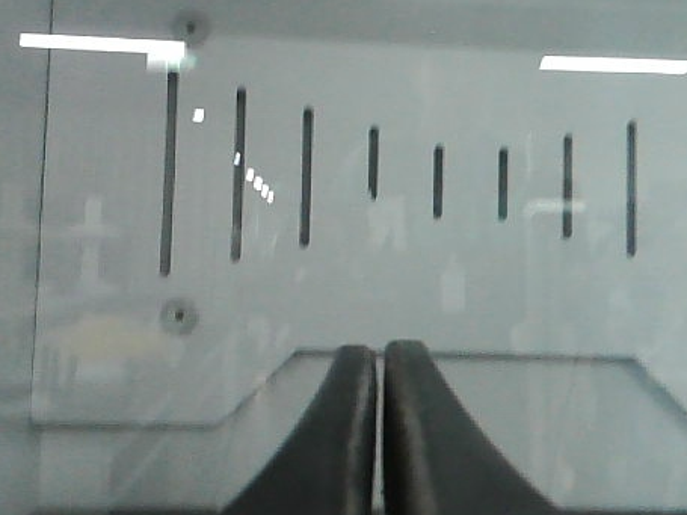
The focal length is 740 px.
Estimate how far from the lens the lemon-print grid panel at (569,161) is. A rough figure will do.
I'd need a view that shows the lemon-print grid panel, and this one doesn't.

